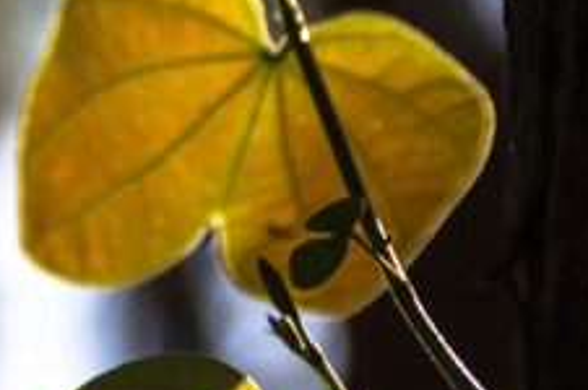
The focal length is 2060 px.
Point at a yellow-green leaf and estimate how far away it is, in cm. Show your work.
Pixel: (230, 128)
Opposite edges: (27, 113), (485, 149)
Size in the image = sqrt((485 - 27)^2 + (149 - 113)^2) = 459 px
Real size: about 5.1 cm
Depth = focal length * real size / size in the image = 2060 * 5.1 / 459 = 22.9 cm
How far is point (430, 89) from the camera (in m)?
0.218
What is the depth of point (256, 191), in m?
0.229
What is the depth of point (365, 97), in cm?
22.2
